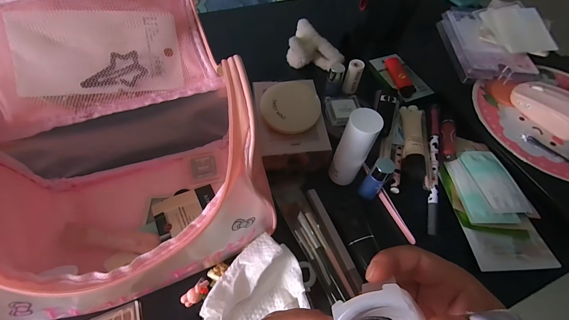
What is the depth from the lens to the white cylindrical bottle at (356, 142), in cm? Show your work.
Opposite edges: (372, 109), (335, 183)
Real span across the view ≈ 8.9 cm
Span in pixels = √((372 − 335)² + (183 − 109)²) = 83 px
Focal length ≈ 270 px
Distance = focal length × real span / span in pixels = 270 × 8.9 / 83 = 29.0 cm
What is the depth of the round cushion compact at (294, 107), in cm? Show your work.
Opposite edges: (259, 107), (320, 107)
Real span across the view ≈ 7.5 cm
Span in pixels = 320 − 259 = 61 px
Distance = focal length × real span / span in pixels = 270 × 7.5 / 61 = 33.2 cm
